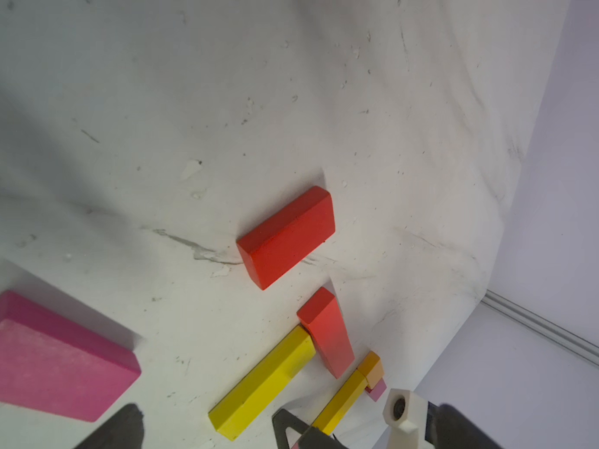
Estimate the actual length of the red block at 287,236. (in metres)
0.061
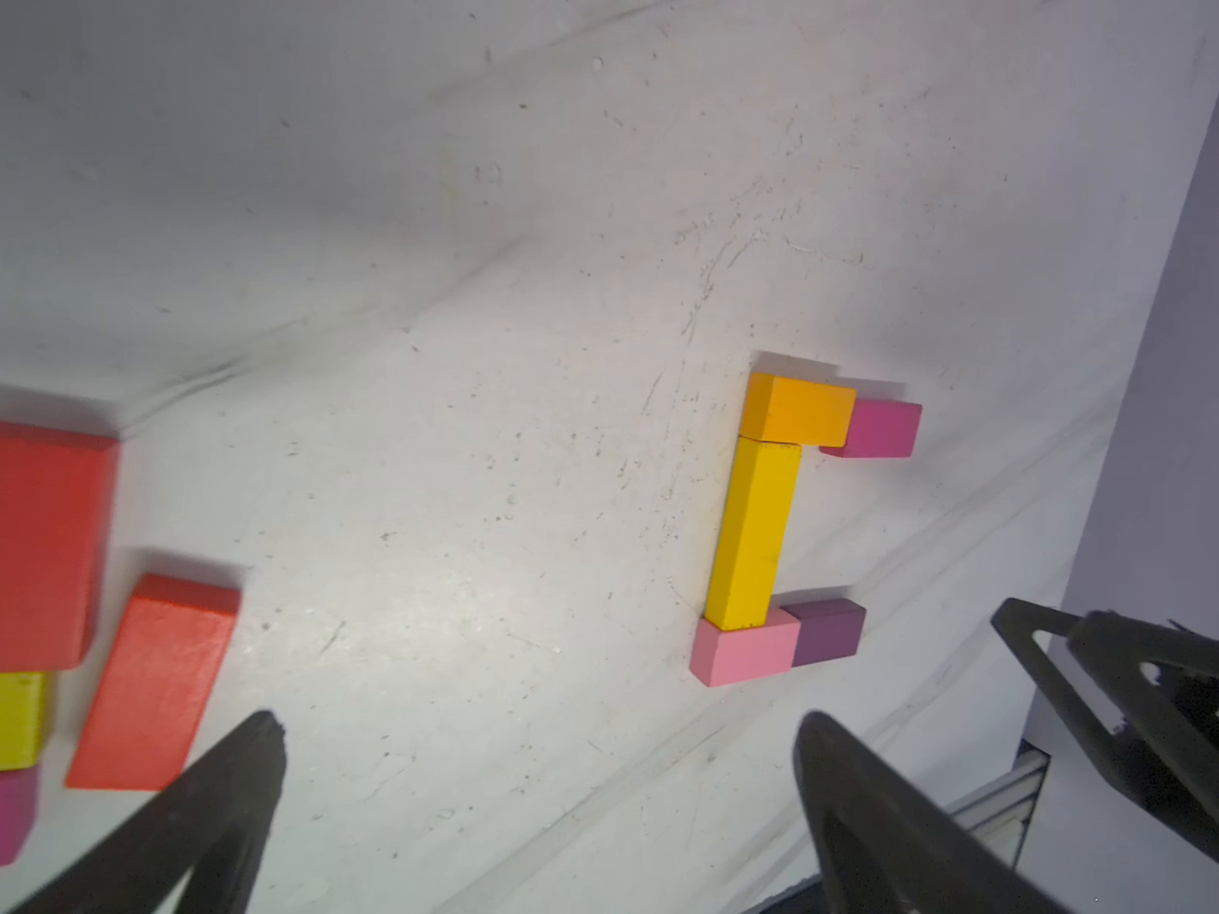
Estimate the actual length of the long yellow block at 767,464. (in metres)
0.090
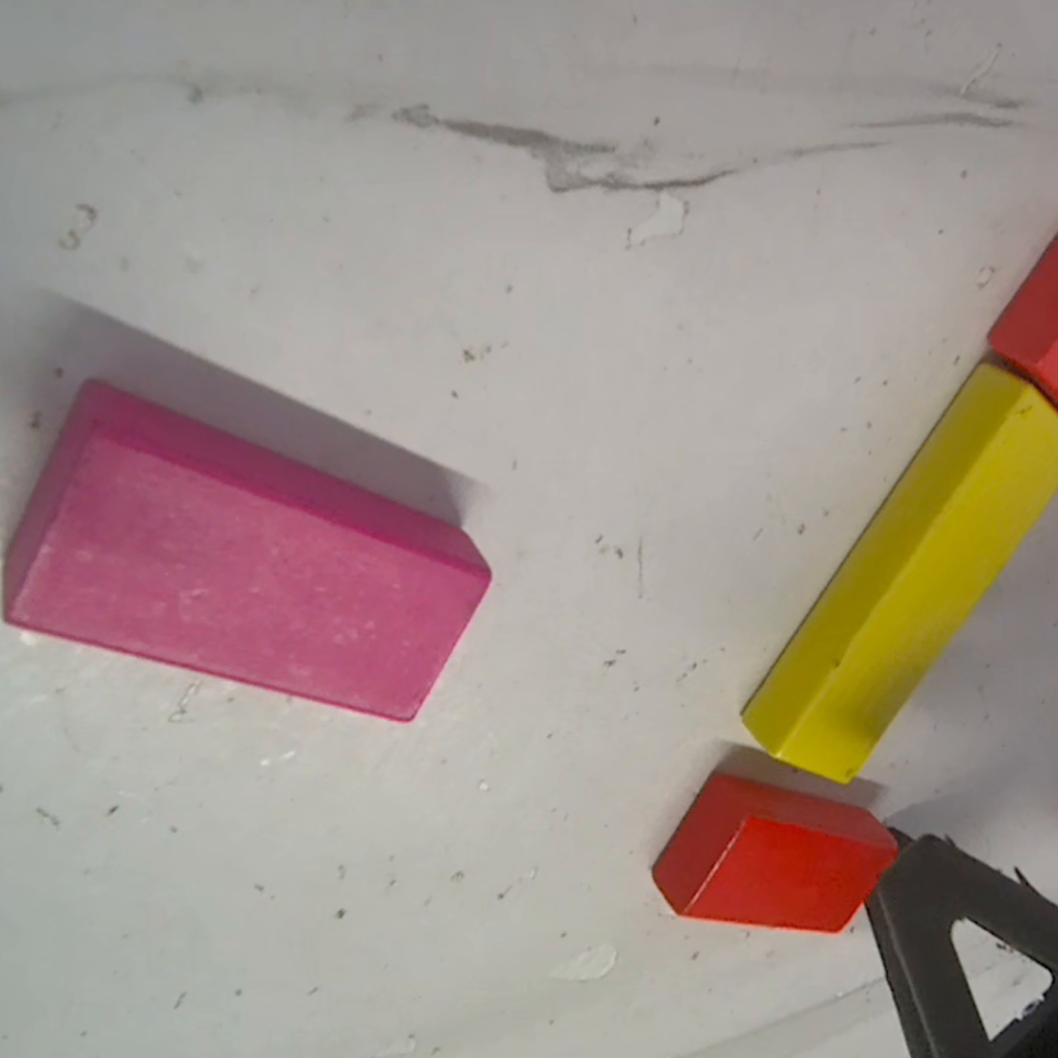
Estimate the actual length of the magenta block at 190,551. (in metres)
0.060
